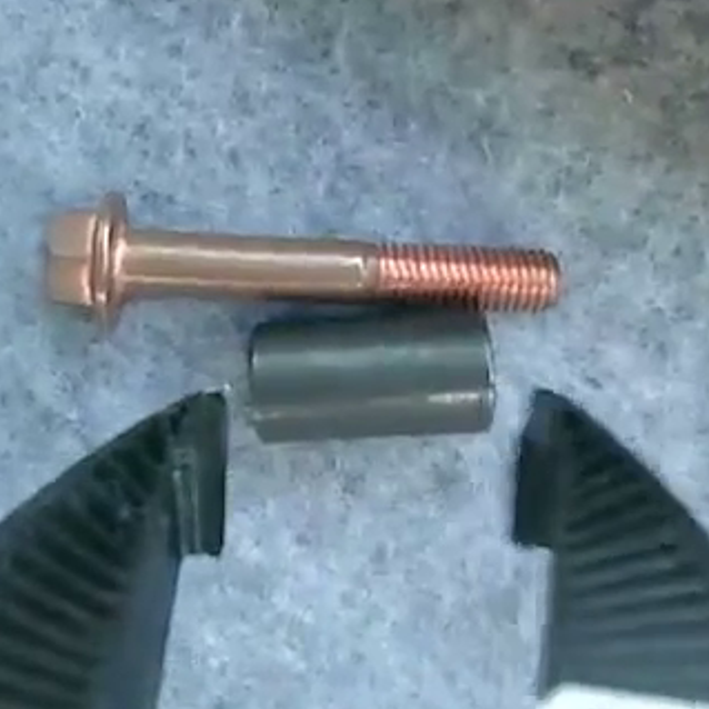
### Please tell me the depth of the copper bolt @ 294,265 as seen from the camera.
5.9 in

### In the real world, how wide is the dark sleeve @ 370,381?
0.7 in

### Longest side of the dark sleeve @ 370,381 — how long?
1.4 in

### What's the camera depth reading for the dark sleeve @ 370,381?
5.9 in

